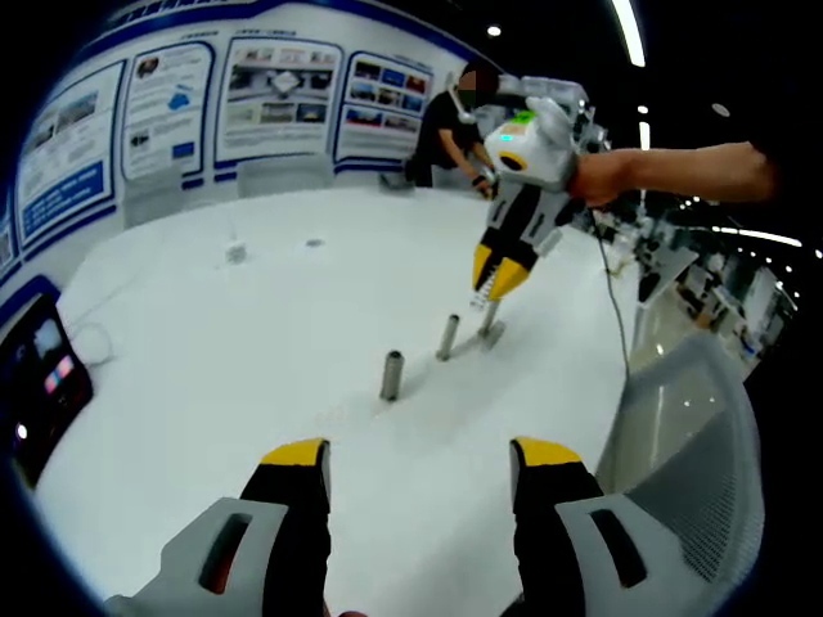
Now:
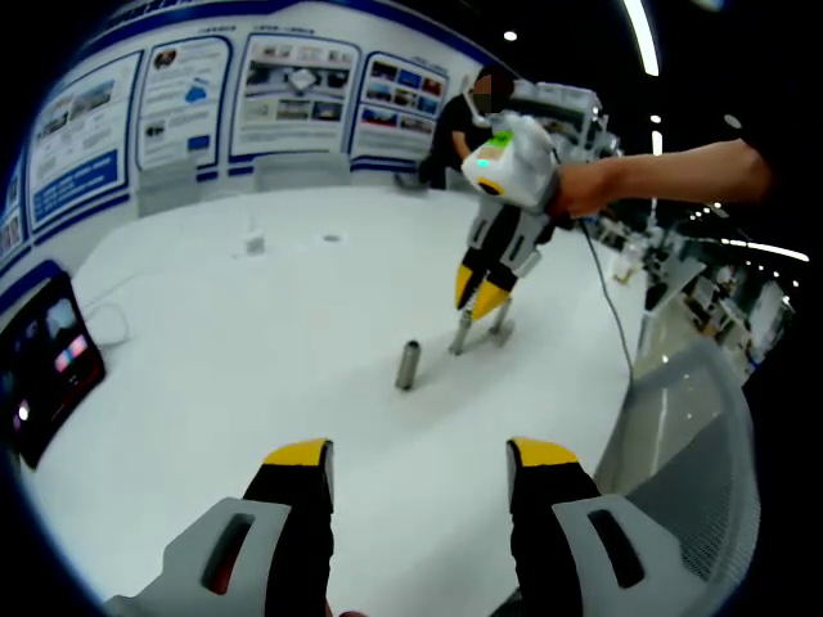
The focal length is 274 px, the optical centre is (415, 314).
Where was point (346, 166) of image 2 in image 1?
[330, 168]
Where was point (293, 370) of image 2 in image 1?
[277, 385]
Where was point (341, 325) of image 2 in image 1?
[325, 335]
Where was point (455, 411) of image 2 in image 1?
[445, 421]
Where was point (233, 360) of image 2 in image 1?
[216, 376]
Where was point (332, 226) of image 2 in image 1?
[316, 231]
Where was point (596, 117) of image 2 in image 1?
[582, 110]
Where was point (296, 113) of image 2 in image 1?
[280, 116]
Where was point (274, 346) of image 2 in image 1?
[257, 359]
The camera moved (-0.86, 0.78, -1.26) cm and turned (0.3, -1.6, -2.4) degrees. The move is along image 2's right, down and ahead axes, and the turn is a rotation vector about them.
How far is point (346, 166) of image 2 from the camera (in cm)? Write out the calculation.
Same point in image 1: (330, 168)
Lens distortion: too large to triangulate
Depth ≈ 104.7 cm
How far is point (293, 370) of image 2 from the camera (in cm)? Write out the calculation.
Same point in image 1: (277, 385)
Lens distortion: too large to triangulate
Depth ≈ 25.5 cm
